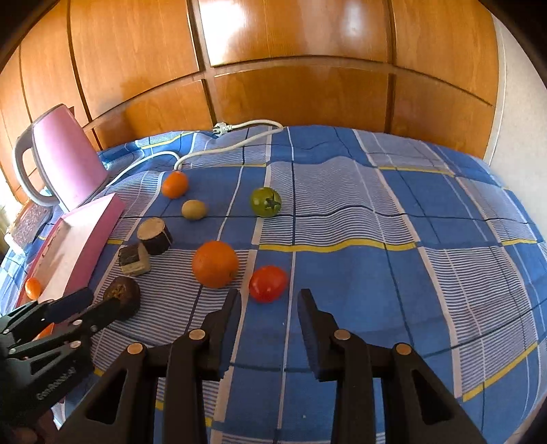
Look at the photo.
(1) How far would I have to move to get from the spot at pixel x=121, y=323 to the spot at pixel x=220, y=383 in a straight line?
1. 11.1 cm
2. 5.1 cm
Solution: 1.
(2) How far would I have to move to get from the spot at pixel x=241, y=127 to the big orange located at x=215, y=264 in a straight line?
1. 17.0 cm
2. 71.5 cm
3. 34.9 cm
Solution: 3.
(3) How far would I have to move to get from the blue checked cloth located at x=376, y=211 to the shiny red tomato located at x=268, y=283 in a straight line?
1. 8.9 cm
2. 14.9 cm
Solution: 2.
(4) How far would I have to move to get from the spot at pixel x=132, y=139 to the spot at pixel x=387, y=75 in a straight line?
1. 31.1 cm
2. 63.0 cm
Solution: 2.
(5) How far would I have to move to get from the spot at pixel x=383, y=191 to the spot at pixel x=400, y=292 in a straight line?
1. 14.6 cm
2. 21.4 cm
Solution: 1.
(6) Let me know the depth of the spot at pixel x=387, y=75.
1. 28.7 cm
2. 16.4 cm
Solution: 1.
